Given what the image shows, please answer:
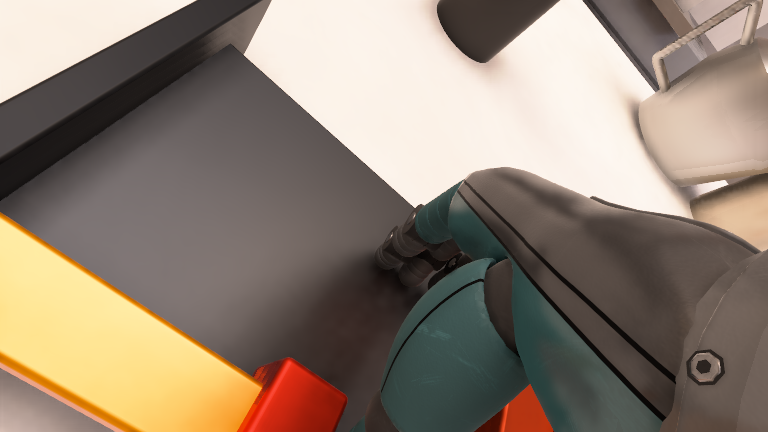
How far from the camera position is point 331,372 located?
185 millimetres

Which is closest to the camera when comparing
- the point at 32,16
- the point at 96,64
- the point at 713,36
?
the point at 96,64

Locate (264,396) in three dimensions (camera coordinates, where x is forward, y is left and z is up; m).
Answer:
(0.106, 0.031, -0.046)

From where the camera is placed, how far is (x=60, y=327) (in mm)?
92

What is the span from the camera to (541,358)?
2.73 inches

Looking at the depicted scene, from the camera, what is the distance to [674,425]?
5.0 cm

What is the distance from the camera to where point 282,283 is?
18.7 cm

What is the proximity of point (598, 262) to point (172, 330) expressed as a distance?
0.10m

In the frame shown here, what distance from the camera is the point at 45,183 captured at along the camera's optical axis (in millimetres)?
148

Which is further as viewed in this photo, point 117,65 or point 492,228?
point 117,65

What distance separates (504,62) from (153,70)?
0.45m

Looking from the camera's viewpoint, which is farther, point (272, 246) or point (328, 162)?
point (328, 162)

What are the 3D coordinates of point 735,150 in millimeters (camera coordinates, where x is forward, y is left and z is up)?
(645, -545, 101)

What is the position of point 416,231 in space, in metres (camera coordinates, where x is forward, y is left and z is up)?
(0.177, -0.014, -0.007)

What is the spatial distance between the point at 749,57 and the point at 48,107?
0.84 m

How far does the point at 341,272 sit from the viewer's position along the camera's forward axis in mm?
208

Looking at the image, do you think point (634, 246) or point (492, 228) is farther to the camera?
point (492, 228)

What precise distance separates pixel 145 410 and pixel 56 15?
0.727 ft

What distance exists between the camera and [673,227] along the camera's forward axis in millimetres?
68

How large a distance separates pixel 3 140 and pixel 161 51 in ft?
0.22

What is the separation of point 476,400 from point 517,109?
0.46 m

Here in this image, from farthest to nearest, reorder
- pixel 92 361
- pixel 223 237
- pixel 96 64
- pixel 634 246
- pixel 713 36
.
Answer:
pixel 713 36 > pixel 223 237 > pixel 96 64 > pixel 92 361 > pixel 634 246

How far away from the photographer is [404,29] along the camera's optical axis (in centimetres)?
41.1
